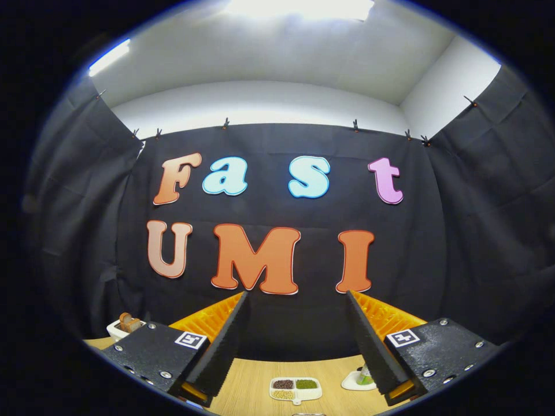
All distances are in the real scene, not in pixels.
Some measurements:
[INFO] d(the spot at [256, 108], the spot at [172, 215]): 1223 millimetres
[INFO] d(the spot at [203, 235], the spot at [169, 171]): 498 millimetres
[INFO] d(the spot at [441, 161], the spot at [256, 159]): 1026 millimetres
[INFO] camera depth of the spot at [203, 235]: 788 millimetres
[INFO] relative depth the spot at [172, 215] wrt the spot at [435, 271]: 242 millimetres
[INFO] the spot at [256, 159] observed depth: 920 millimetres
